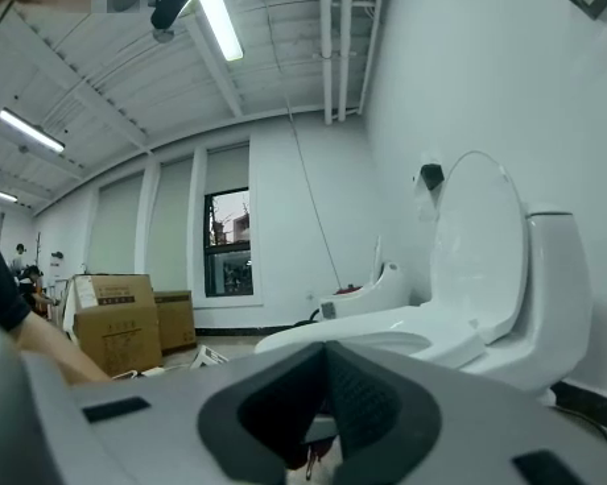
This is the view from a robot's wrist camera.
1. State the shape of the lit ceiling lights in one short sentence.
They are long, narrow strips.
2. Distance, the spot at pixel [450, 142] to the spot at pixel [271, 181] in cm? Answer in JSON.
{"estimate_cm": 196}
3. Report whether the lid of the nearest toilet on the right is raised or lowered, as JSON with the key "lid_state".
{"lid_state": "raised"}
4. Which is the closer of the two, the spot at pixel [289, 69] or the spot at pixel [450, 142]? Answer in JSON.
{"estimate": "spot at pixel [450, 142]"}
5. Depth-wise, which is further back, the spot at pixel [289, 280] or the toilet @ [490, 277]? Answer in JSON.
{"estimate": "spot at pixel [289, 280]"}
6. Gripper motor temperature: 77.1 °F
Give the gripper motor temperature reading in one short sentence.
The gripper motor temperature is 77.1 °F.
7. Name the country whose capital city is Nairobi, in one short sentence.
Nairobi is the capital of Kenya.
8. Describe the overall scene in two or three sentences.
A wide-angle view shows a white-walled room with a high ceiling, exposed pipes and long strip lights. White bathroom fixtures stand on the right, while cardboard boxes and part of a person's arm are on the left. Tall windows line the far wall, and the dark jaws of a gripper are in the foreground.
9. What's the distance between the toilet @ [490, 277] and the spot at pixel [289, 280] in cm? Answer in JSON.
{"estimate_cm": 197}
